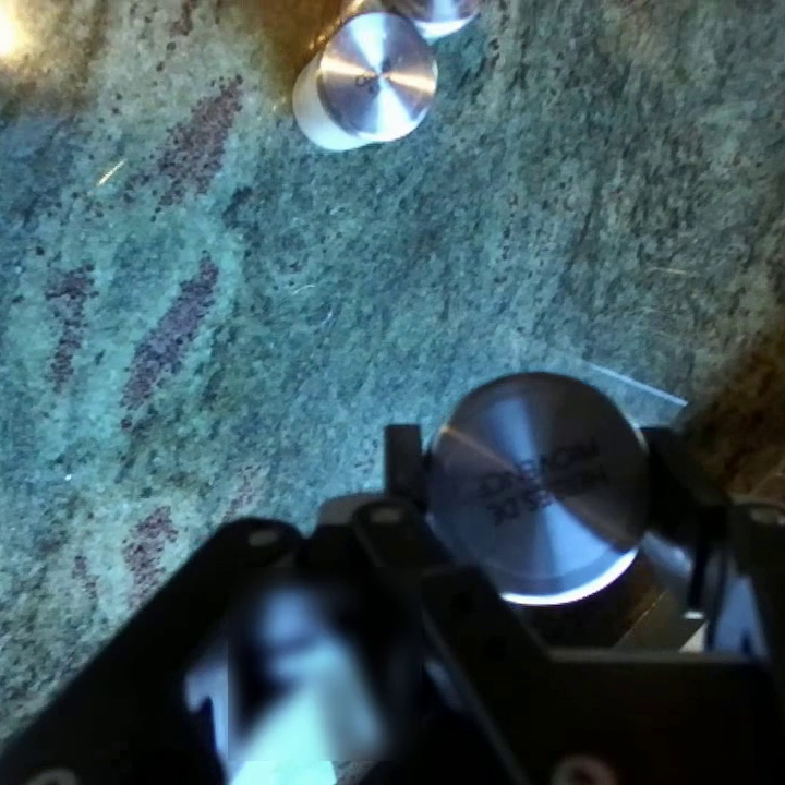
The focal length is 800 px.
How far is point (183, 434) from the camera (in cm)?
40.4
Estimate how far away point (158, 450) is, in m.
0.403
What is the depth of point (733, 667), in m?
0.094
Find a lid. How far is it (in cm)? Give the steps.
Position in the image: (540, 470)
Endpoints: (537, 373), (537, 603)
Apparent span = 603 - 373 = 230 px
Physical span ≈ 4.3 cm
Depth = focal length * physical span / apparent span = 800 * 4.3 / 230 = 15.0 cm
